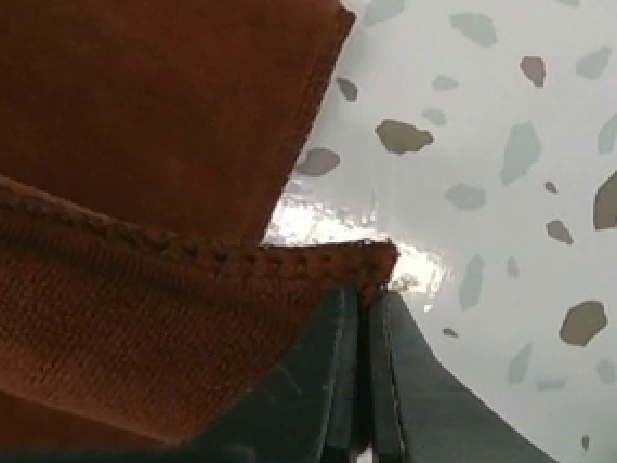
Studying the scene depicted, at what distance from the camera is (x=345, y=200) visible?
0.274m

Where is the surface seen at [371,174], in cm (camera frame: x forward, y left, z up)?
(27.5, -2.1, 1.9)

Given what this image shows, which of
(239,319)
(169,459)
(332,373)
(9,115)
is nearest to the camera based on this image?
(169,459)

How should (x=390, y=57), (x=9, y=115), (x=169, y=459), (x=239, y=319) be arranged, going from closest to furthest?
(x=169, y=459), (x=239, y=319), (x=9, y=115), (x=390, y=57)

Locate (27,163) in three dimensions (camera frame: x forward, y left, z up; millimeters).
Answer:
(253, 81, 20)

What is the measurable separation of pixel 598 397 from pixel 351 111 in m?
0.132

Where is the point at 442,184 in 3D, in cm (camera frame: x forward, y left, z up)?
(28.0, -4.5, 1.5)

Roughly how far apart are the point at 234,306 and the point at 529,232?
141 millimetres

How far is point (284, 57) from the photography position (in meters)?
0.257

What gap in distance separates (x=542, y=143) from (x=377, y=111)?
5.9 centimetres

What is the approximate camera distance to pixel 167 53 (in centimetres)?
25.6

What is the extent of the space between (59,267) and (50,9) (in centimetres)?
10.0

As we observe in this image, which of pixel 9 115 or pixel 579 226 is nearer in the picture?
pixel 9 115

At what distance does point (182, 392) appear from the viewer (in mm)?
188

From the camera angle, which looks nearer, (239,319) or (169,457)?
(169,457)

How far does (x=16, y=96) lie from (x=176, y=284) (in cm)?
10.3

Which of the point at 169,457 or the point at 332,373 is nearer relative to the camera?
the point at 169,457

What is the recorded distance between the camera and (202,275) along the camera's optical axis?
18.0 cm

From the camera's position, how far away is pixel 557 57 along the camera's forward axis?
0.936ft

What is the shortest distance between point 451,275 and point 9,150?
142 mm

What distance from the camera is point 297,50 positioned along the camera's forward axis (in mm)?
256

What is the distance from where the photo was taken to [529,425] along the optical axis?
0.289 metres

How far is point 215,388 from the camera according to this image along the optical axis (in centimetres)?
18.7
